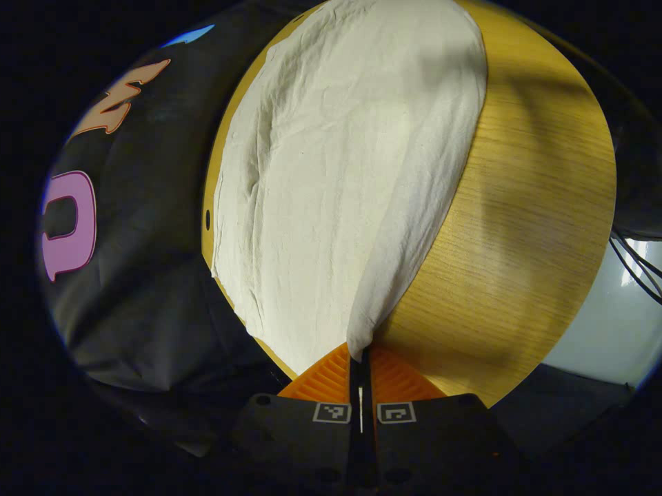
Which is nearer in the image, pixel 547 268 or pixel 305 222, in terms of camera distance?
pixel 547 268

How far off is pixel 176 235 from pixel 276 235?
476 millimetres

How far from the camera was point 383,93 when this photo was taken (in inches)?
4.28

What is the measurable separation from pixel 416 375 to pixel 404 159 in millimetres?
128

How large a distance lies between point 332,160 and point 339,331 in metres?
0.145

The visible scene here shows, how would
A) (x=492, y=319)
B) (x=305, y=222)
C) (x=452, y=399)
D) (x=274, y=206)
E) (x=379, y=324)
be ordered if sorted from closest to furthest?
(x=452, y=399)
(x=492, y=319)
(x=379, y=324)
(x=305, y=222)
(x=274, y=206)

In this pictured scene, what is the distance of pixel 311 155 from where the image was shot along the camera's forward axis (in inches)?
6.52

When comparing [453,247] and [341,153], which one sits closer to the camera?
[453,247]

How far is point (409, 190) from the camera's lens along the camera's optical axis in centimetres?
10.3

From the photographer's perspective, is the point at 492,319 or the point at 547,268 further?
the point at 492,319

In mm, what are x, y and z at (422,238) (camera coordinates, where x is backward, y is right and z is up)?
(-104, 46, 6)

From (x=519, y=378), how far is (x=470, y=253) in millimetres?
89

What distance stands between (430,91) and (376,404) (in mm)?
173

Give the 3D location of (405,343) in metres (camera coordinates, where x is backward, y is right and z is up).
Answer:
(-0.120, 0.045, -0.068)

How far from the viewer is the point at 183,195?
48.5cm

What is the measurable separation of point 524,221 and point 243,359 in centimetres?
75.1

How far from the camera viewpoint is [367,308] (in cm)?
12.8

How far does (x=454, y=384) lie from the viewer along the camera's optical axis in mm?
95

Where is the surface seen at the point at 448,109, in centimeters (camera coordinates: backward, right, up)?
(-7.9, 5.5, 8.1)

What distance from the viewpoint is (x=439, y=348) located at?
0.103 metres

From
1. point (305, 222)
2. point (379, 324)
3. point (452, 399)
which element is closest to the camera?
point (452, 399)

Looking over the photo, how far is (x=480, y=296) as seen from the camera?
3.39 inches

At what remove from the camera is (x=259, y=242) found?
24.2 centimetres
